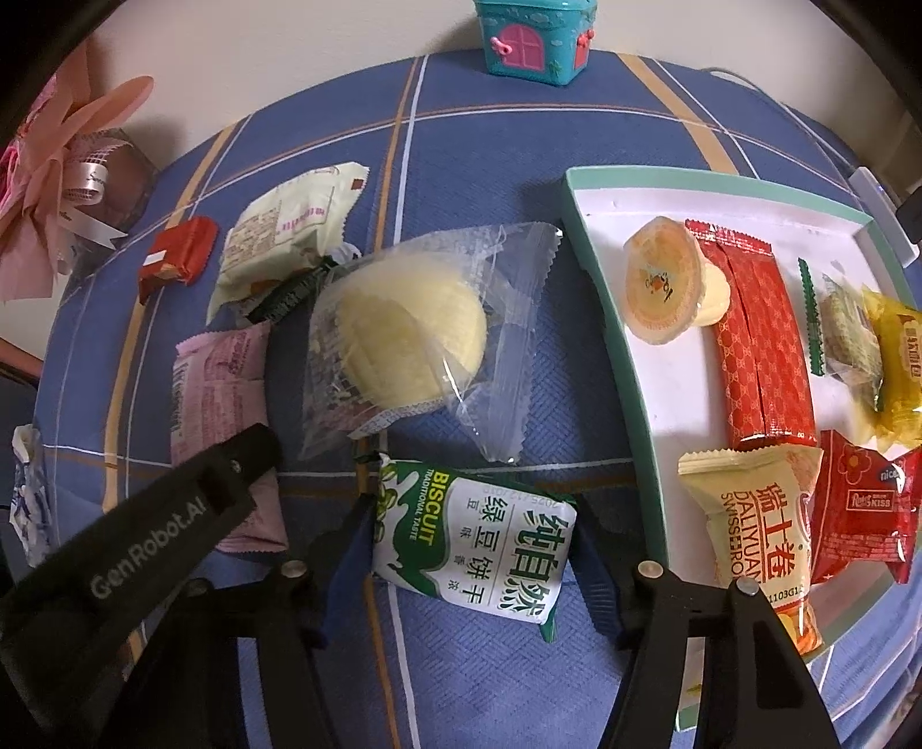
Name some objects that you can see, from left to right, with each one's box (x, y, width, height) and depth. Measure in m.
pink snack packet: [171, 321, 117, 232], 0.116 m
cream snack packet: [206, 162, 163, 160], 0.115 m
round bread in plastic: [335, 253, 152, 157], 0.106 m
round bread in plastic: [624, 217, 82, 128], 0.107 m

